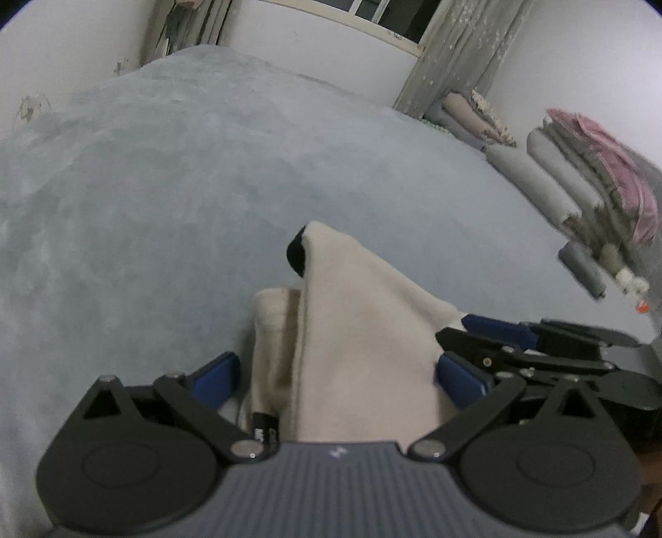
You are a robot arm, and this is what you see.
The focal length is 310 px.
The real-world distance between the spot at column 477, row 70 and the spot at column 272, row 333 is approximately 3.0 metres.
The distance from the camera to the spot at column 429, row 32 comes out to 1.8 metres.
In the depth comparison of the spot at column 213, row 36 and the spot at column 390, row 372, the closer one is the spot at column 390, row 372.
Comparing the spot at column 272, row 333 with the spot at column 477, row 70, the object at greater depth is the spot at column 477, row 70.
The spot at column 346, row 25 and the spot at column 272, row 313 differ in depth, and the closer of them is the spot at column 272, row 313.
